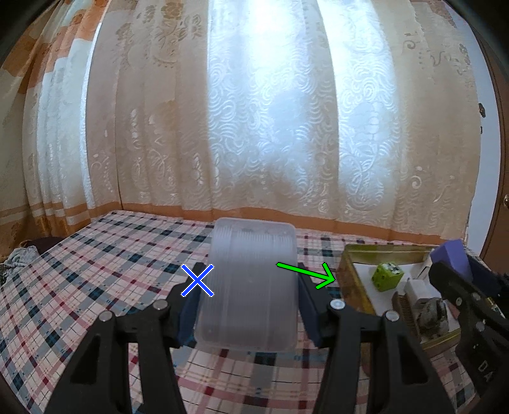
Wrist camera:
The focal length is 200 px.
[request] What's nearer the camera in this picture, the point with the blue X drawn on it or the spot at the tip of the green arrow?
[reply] The point with the blue X drawn on it
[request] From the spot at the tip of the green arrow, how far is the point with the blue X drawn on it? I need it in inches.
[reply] 9.8 inches
